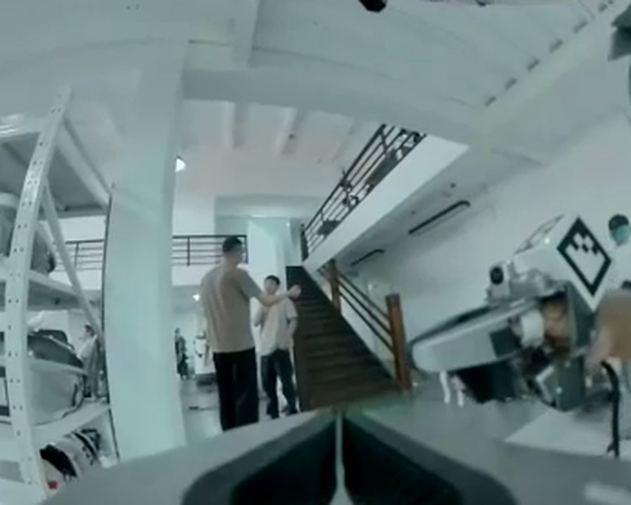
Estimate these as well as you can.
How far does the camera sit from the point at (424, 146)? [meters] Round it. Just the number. 2.93
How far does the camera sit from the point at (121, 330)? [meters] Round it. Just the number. 0.89
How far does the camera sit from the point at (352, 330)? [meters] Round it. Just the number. 4.33
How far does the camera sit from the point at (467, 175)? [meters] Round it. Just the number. 2.90
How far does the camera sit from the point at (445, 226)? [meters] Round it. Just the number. 3.78
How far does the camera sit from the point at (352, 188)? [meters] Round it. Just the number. 4.73
